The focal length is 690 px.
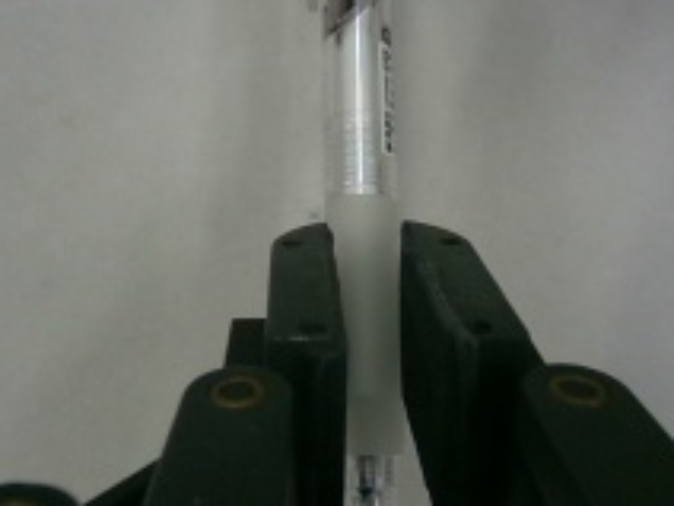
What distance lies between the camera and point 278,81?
0.484 feet

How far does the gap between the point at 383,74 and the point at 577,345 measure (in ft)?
0.254

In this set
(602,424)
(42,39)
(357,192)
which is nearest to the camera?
(602,424)

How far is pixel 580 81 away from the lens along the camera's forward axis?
158 mm

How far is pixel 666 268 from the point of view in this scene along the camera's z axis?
15.0 centimetres

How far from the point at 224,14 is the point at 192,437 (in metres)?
0.112

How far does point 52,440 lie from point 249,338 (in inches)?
2.31

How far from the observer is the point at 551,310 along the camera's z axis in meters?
0.144

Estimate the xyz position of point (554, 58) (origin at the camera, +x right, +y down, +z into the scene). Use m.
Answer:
(0.050, -0.044, 0.158)

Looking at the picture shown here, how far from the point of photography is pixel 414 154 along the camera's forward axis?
0.148 m

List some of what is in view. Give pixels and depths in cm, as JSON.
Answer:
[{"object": "pen", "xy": [367, 90], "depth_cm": 9.3}]

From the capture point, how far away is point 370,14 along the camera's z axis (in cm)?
9.5

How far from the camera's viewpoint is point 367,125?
92mm

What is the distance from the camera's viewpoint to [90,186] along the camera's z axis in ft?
0.450

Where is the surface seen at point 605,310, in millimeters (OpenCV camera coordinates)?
(56, 12, 146)

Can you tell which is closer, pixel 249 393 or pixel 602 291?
pixel 249 393

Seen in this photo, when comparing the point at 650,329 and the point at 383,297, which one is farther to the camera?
the point at 650,329

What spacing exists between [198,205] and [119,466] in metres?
0.052
